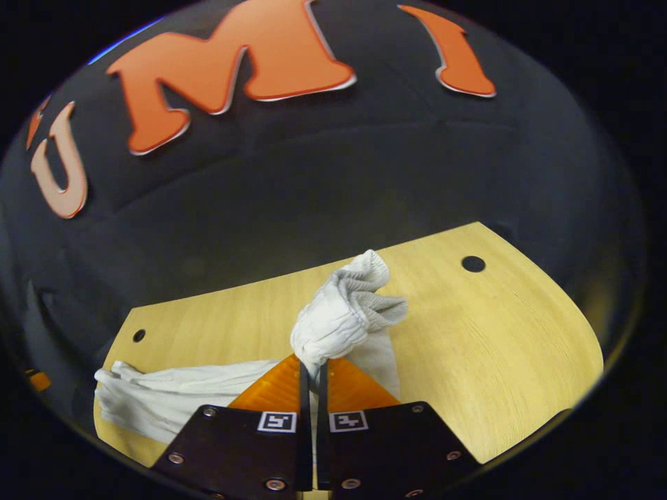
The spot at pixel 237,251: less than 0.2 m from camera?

no

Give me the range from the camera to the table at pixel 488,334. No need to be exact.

0.20 m from the camera.

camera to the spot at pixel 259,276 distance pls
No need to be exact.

Roughly 0.41 m from the viewpoint.

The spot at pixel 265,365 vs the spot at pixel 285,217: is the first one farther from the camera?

no

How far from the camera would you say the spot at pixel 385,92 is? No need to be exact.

0.27 m or so.

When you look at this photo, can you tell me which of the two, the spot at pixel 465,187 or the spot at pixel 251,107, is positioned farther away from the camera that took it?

The spot at pixel 465,187 is deeper.

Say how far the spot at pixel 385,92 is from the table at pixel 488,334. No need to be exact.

Looks like 0.41 m.

